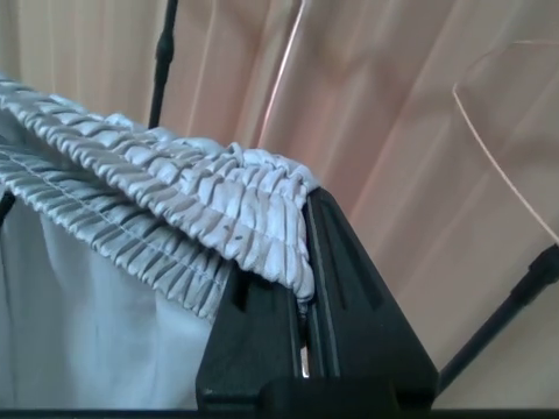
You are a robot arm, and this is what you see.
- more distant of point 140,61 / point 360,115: Point 140,61.
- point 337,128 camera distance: 78.9 centimeters.
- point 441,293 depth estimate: 82.1 centimeters.
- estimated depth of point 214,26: 77.8 centimeters.
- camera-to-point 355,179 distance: 79.2 centimeters.
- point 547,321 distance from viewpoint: 75.8 centimeters.
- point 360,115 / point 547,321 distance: 55.3 centimeters.
